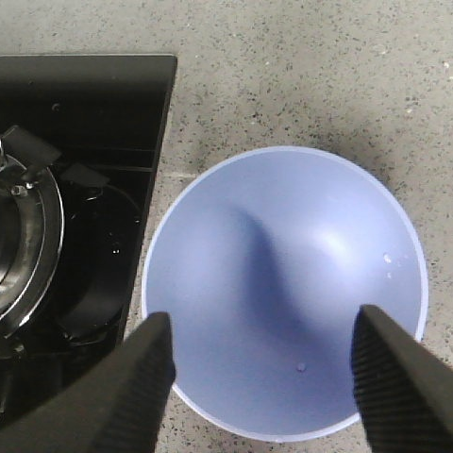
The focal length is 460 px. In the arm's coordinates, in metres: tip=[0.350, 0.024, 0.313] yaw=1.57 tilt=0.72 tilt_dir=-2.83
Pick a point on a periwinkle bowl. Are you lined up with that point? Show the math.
Periwinkle bowl: at (286, 284)
Going straight down, the gripper lands at: (341, 353)
Gap right in the picture ≈ -0.033 m
Gap up in the picture ≈ 0.045 m
Picture right, in the arm's axes = (cos(yaw), sin(yaw)) = (cos(1.57), sin(1.57)) = (0.001, 1.000)
Picture up, in the arm's axes = (-sin(yaw), cos(yaw)) = (-1.000, 0.001)
Move = gap right * picture right + gap up * picture up = -0.033 * (0.001, 1.000) + 0.045 * (-1.000, 0.001) = (-0.045, -0.033) m
New position = tip + move = (0.350, 0.024) + (-0.045, -0.033) = (0.305, -0.009) m
Length of the move = sqrt((-0.045)^2 + (-0.033)^2) = 0.056 m
Lined up (within 0.02 m)? 0.056 >= 0.02, so no
